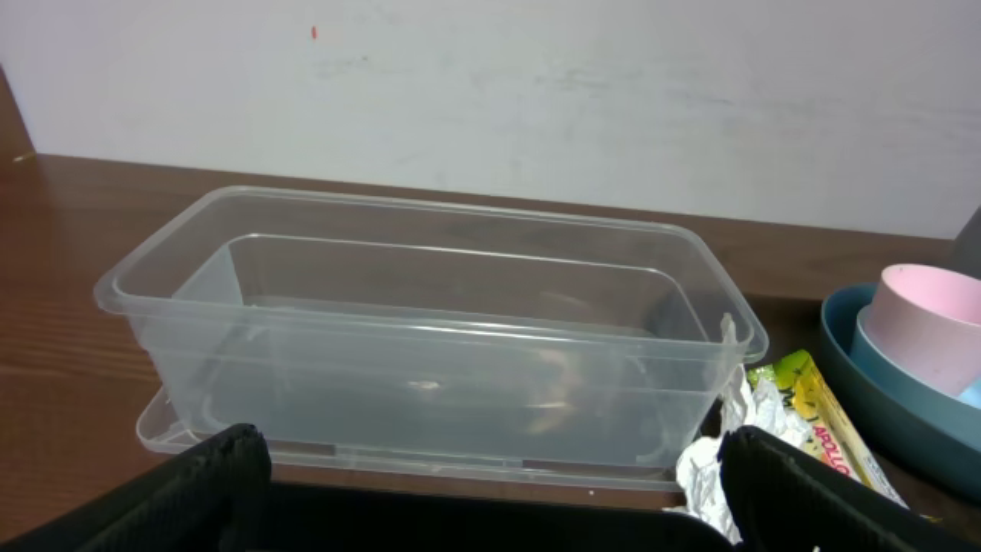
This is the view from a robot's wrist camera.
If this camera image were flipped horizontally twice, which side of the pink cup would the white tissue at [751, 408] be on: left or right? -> left
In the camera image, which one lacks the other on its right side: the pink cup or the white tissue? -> the pink cup
